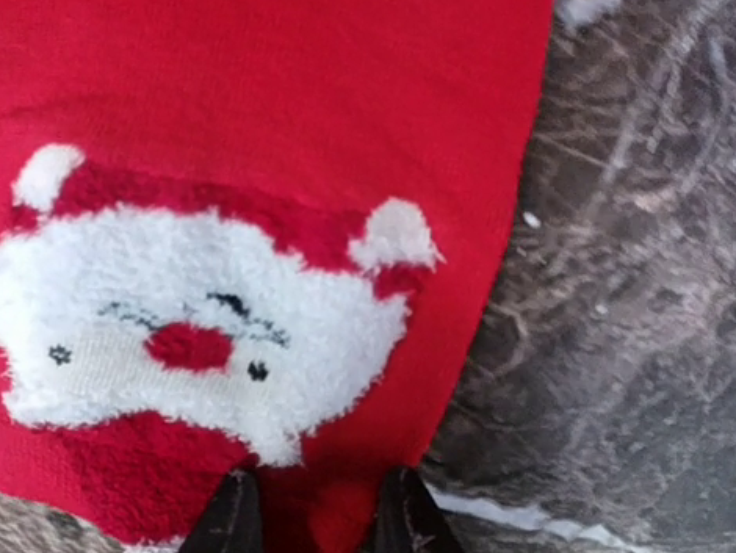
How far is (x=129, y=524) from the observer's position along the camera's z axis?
7.9 centimetres

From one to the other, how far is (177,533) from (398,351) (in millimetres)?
49

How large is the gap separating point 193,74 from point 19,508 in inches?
3.93

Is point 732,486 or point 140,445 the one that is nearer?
point 140,445

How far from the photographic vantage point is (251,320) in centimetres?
7.1

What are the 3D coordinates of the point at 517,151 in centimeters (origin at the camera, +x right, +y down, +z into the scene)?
(2.1, -1.7, 7.1)

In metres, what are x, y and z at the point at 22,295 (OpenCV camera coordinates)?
(-0.050, 0.002, 0.066)

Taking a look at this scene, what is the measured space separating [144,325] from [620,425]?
0.082m

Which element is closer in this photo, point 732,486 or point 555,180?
point 555,180

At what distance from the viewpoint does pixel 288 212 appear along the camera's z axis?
0.068 meters

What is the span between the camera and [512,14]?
64 mm

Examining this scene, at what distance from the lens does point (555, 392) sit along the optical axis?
0.086 m

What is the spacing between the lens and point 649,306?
81mm

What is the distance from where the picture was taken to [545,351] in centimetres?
8.3

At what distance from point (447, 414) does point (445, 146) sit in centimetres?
4.4

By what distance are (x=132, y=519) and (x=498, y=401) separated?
65 millimetres

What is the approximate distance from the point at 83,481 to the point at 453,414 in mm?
63

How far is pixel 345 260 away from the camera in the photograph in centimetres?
7.0

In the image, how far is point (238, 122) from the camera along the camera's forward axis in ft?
0.212

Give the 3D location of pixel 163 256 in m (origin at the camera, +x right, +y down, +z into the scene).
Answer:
(-0.027, -0.003, 0.067)
